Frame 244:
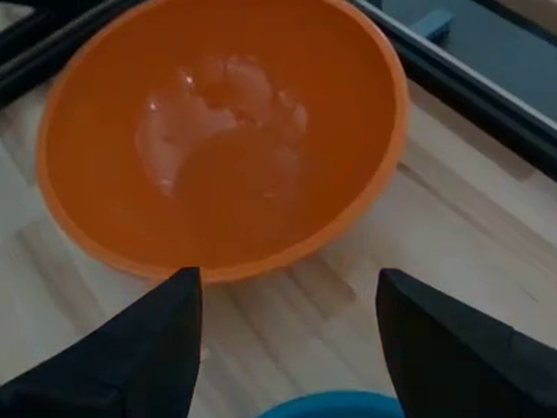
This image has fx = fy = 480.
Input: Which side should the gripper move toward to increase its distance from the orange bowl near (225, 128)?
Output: Right
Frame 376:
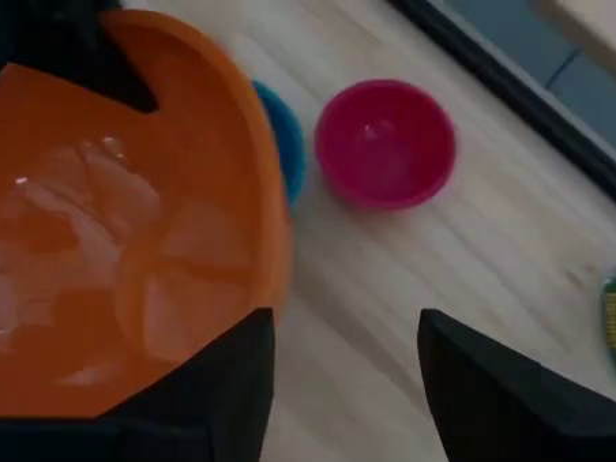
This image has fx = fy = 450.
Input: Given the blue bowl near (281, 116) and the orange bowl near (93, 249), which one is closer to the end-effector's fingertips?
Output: The orange bowl
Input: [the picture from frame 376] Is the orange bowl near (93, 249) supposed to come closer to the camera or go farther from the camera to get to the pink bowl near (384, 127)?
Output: Farther
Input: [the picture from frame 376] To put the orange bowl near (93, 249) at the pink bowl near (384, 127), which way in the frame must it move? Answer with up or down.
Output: Up
